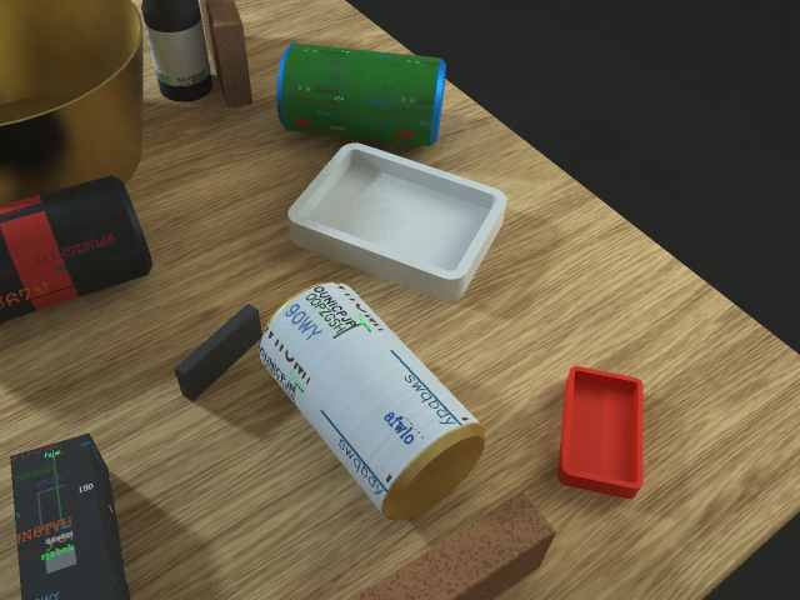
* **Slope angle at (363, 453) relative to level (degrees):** 59 deg
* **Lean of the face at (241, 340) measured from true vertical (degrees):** 0 deg
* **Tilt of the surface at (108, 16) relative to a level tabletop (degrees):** 78 deg
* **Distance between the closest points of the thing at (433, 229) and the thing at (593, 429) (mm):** 89 mm
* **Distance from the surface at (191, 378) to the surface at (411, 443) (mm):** 142 mm
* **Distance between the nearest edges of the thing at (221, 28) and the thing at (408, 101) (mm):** 34 mm
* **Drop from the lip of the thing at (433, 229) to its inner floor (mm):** 14 mm
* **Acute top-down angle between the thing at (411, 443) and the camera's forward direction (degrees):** 41 deg
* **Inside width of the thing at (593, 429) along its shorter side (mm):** 37 mm
